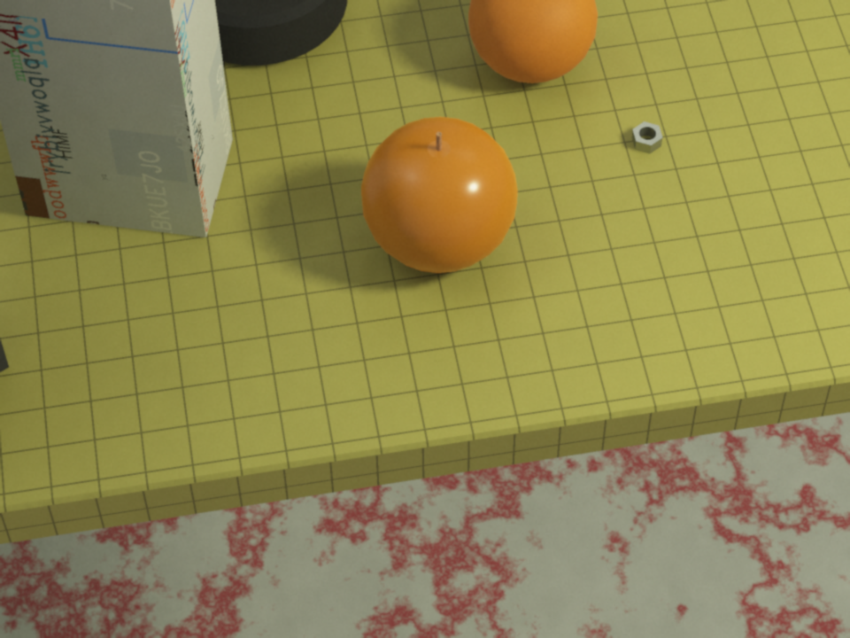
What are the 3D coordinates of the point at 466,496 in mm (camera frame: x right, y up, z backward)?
(36, -157, -1890)

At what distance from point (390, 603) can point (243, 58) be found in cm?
87.3

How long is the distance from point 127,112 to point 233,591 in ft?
3.188

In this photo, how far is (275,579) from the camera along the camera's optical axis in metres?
1.845

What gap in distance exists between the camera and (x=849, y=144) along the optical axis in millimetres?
1019

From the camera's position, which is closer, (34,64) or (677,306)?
(34,64)

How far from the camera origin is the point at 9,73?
3.000 feet

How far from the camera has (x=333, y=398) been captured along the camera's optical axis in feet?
3.083

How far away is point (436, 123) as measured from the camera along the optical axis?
0.949 m

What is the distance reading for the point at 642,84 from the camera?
1.042 meters

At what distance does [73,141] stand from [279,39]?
135 mm

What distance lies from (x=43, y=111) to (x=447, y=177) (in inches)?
7.02

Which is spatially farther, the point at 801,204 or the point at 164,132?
the point at 801,204

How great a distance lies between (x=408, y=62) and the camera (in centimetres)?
105.1

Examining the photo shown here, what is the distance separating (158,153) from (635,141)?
0.229m

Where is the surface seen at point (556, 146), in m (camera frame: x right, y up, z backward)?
(0.063, 0.082, -1.020)

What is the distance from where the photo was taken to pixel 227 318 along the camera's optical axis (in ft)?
3.164

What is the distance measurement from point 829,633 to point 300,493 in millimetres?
976

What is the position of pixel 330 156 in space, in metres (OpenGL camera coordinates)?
(-0.045, 0.077, -1.018)

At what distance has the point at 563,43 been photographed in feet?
3.298
